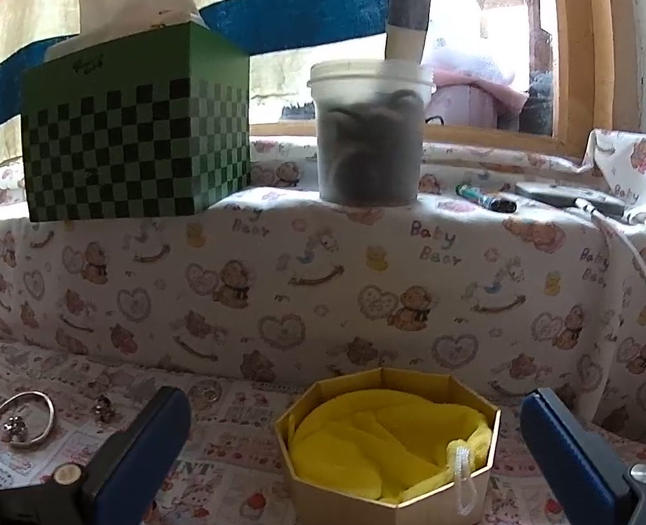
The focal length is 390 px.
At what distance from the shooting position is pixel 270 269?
278 millimetres

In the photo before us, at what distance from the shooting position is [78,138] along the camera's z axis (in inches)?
9.43

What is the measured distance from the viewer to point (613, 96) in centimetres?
29.6

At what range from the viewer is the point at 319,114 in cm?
27.2

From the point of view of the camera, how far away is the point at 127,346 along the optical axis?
0.320 m

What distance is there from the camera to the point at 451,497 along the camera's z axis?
14.2 centimetres

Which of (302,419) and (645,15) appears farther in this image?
(645,15)

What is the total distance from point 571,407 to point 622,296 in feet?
0.360

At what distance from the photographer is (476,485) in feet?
0.482

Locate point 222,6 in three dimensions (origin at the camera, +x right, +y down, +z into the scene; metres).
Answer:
(-0.098, -0.237, 0.298)

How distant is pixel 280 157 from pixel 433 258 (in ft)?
0.605

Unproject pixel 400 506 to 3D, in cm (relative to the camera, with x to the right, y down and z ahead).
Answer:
(3.0, 10.0, 13.6)

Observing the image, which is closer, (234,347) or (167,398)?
(167,398)

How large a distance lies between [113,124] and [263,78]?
15.4 centimetres

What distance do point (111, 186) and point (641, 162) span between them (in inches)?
17.44

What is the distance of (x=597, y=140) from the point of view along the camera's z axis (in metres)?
0.311

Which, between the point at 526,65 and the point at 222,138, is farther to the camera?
the point at 526,65

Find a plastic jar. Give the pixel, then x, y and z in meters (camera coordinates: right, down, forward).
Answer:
(368, 133), at (0.030, -0.089, 0.259)
